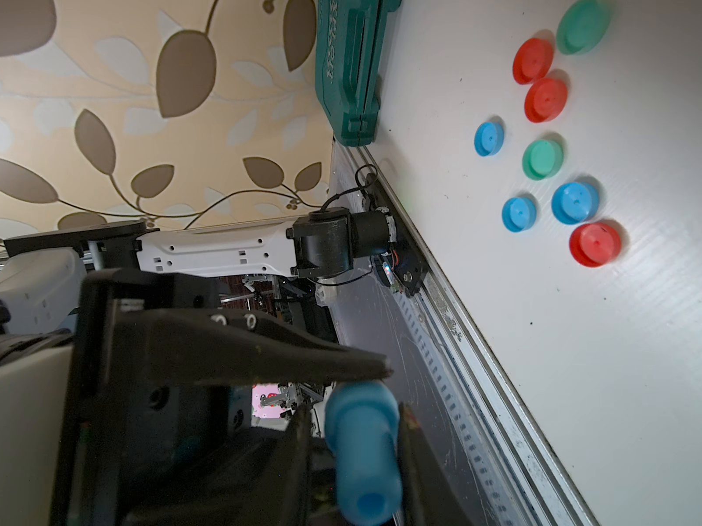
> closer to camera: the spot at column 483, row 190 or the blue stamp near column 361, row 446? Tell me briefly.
The blue stamp near column 361, row 446.
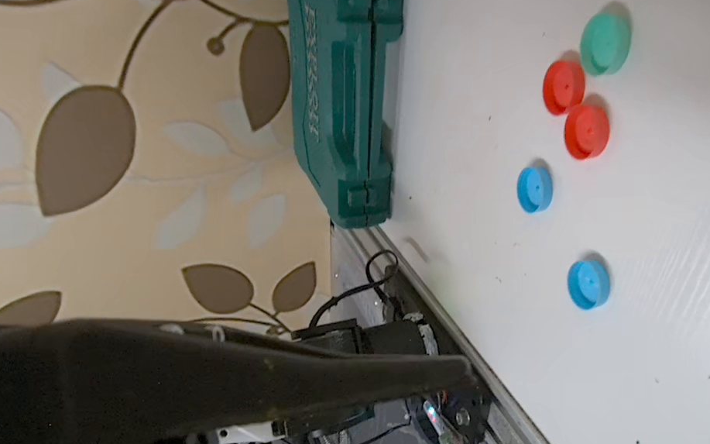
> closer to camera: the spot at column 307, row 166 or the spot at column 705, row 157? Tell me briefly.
The spot at column 705, row 157.
